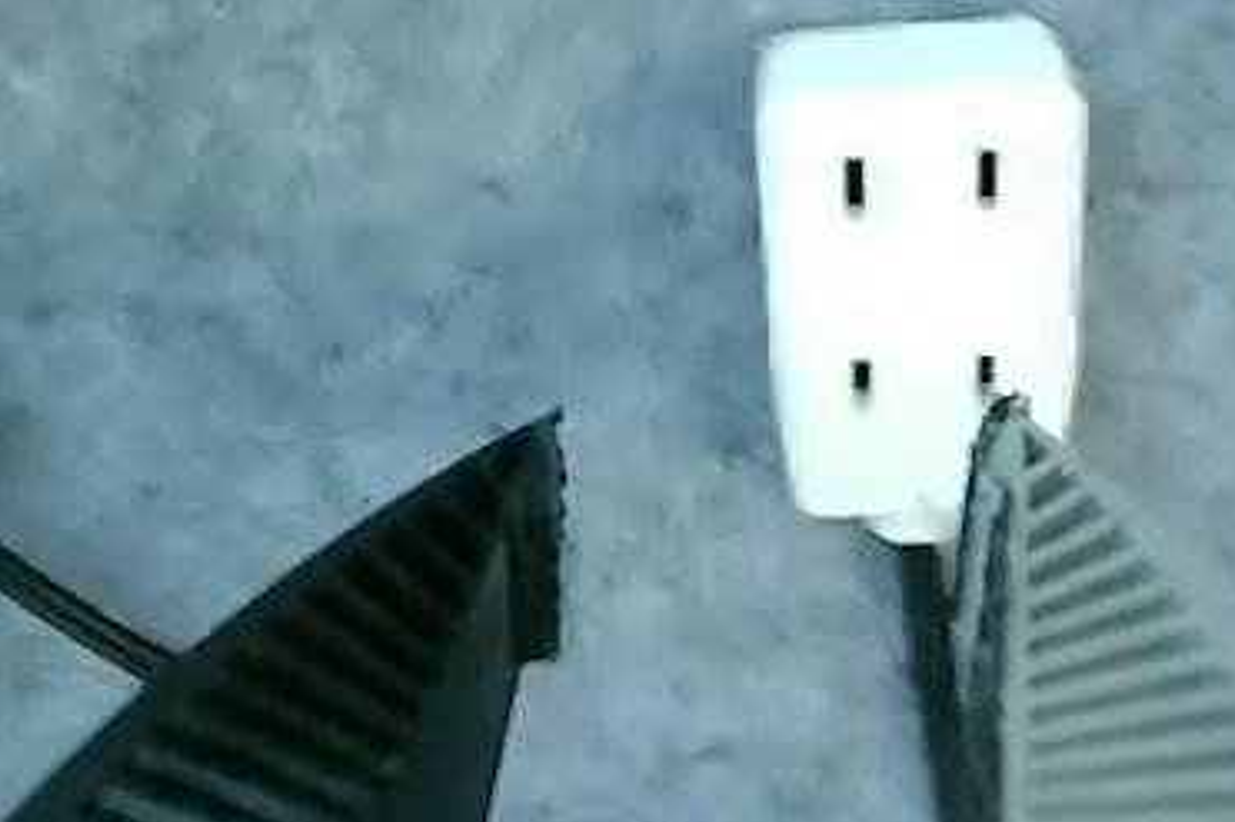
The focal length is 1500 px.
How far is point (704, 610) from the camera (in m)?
0.196
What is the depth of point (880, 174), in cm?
15.5
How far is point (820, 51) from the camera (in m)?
0.159
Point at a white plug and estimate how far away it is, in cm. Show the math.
Location: (920, 148)
Edges: (767, 279), (1076, 279)
Size in the image = 1076 - 767 = 309 px
Physical size ≈ 3.2 cm
Depth = focal length * physical size / size in the image = 1500 * 3.2 / 309 = 15.5 cm
